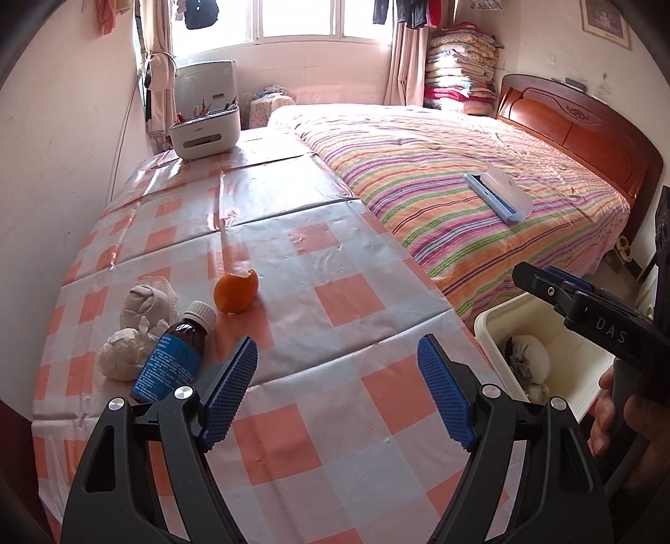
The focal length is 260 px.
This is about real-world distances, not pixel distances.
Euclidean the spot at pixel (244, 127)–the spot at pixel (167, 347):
241.4 cm
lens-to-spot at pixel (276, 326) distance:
23.8 cm
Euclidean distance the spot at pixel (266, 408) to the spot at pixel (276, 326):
8.1 cm
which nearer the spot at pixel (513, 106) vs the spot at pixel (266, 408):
the spot at pixel (266, 408)
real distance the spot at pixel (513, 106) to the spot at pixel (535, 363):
247.9 cm
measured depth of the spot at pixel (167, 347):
16.8 cm
